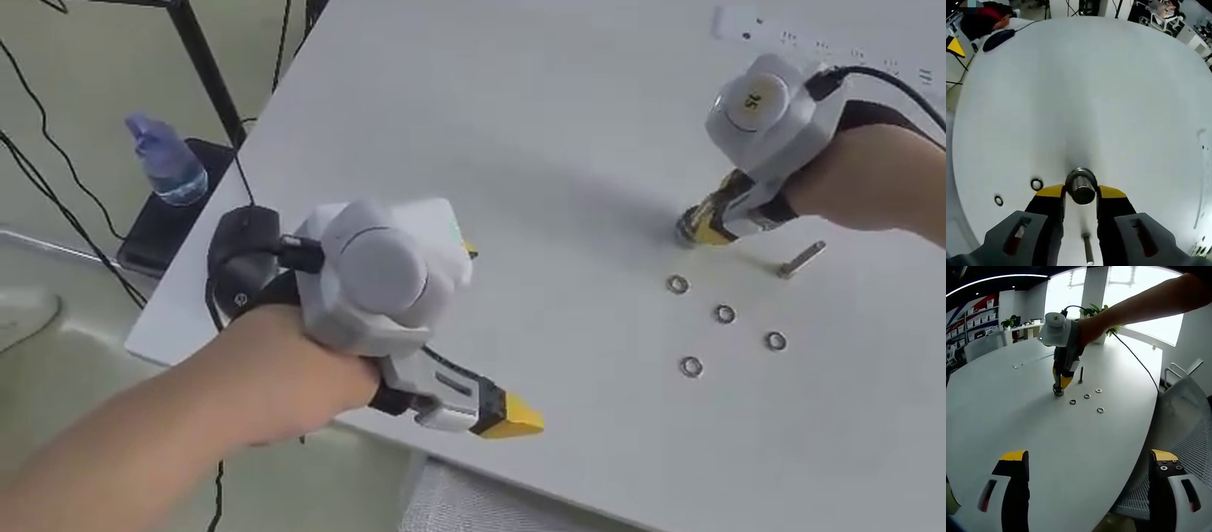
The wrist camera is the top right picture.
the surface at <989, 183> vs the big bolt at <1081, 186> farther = surface at <989, 183>
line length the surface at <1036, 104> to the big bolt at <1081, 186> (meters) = 0.136
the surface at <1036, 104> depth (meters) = 0.168
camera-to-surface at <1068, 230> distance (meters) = 0.129
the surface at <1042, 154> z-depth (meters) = 0.152
